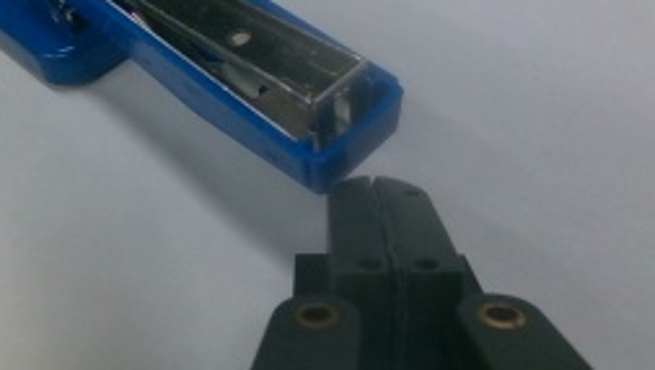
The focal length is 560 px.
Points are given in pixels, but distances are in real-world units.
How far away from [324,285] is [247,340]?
0.130ft

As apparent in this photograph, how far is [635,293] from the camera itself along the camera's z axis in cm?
11.6

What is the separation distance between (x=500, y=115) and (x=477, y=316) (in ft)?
0.278

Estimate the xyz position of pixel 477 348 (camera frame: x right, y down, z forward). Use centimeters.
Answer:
(1.7, 1.8, 6.4)

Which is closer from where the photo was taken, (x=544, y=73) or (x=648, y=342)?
(x=648, y=342)

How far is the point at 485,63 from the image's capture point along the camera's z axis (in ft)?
0.498

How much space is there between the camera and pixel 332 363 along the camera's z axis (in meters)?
0.060

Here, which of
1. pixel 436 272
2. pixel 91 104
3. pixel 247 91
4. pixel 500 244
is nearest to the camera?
pixel 436 272

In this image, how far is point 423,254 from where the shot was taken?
0.261 ft

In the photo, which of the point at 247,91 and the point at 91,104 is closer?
the point at 247,91

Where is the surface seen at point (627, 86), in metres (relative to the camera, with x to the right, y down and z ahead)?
(0.078, -0.026, 0.146)

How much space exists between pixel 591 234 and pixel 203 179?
8.9 centimetres

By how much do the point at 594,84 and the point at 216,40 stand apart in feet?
0.325

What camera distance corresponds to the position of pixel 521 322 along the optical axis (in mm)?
68

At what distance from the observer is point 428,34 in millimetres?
158

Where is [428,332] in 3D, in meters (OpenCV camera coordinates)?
(0.014, 0.020, 0.076)

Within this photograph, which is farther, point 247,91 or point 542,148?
point 542,148

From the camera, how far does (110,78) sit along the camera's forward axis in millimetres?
152

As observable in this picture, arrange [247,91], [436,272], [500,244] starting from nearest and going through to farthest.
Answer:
[436,272] → [247,91] → [500,244]

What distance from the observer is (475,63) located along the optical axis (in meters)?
0.152

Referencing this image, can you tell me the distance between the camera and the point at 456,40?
157mm

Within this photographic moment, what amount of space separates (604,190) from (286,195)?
0.073m

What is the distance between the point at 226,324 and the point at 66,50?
8.3 centimetres
